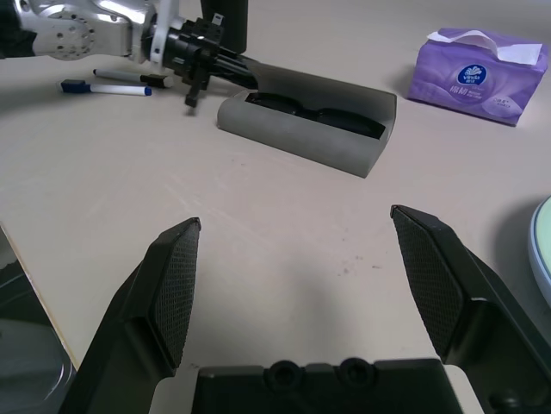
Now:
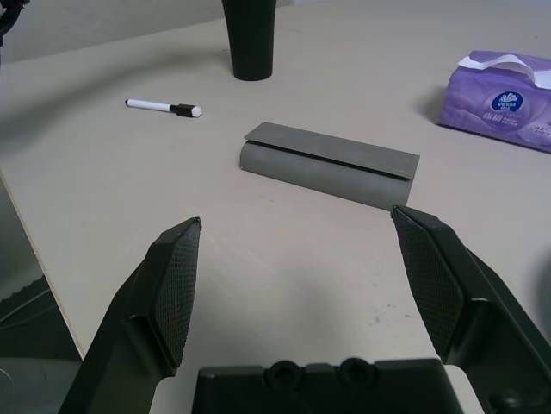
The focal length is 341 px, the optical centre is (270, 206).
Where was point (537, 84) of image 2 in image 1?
[499, 58]
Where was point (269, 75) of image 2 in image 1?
[244, 50]
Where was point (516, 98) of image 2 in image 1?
[480, 71]
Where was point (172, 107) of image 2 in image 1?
[143, 77]
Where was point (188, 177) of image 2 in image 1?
[159, 143]
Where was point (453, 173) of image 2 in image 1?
[421, 142]
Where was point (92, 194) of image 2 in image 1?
[58, 158]
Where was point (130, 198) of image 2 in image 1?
[98, 162]
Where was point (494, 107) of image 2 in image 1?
[460, 80]
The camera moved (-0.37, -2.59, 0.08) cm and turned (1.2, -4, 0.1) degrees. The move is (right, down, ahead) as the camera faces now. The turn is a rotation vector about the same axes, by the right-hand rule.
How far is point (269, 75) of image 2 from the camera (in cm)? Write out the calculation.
In image 1: (244, 50)
Lens distortion: small
Corrected for the turn = (244, 50) rotated by (-1.2, 4, -0.1) degrees = (268, 59)
Disparity in y = 59 − 75 = -16 px
Pixels from centre = 59 − 206 = -147 px
Depth = (focal length × move down − pixels from centre × move ahead) / disparity = (341 × (-2.59) − (-147) × 0.08) / (-16) = (-883.19 − (-11.76)) / (-16) = -871.43 / (-16) = 54.5 cm
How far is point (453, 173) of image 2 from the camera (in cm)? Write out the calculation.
In image 1: (421, 142)
Lens distortion: small
Corrected for the turn = (421, 142) rotated by (-1.2, 4, -0.1) degrees = (450, 147)
Disparity in y = 147 − 173 = -26 px
Pixels from centre = 147 − 206 = -59 px
Depth = (focal length × move down − pixels from centre × move ahead) / disparity = (341 × (-2.59) − (-59) × 0.08) / (-26) = (-883.19 − (-4.72)) / (-26) = -878.47 / (-26) = 33.8 cm
